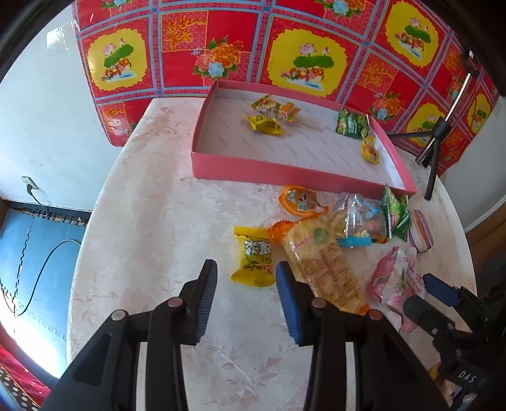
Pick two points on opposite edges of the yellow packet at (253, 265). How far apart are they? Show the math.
Real size ≈ 4.4 cm
Endpoints: (252, 286), (255, 227)
Size in pixels = √((255 − 252)² + (286 − 227)²) = 59 px
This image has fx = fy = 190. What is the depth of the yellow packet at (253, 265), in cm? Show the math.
Distance = focal length × real size ÷ size in pixels = 190 × 4.4 ÷ 59 = 14.2 cm
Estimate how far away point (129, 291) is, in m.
0.12
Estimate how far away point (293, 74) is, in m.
0.22
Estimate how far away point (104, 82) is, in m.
0.20
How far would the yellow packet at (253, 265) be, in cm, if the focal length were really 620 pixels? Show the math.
Distance = focal length × real size ÷ size in pixels = 620 × 4.4 ÷ 59 = 46.2 cm
